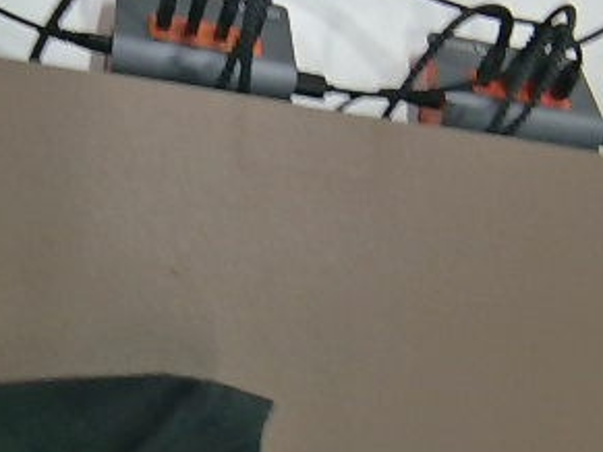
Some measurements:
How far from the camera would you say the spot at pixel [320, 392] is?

34.7 cm

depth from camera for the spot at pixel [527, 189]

39.3 cm

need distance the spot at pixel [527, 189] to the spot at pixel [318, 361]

11.3 cm

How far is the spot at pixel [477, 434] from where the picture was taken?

36.2 cm

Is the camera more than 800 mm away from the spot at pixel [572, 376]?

no

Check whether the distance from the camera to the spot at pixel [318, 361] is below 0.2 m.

no

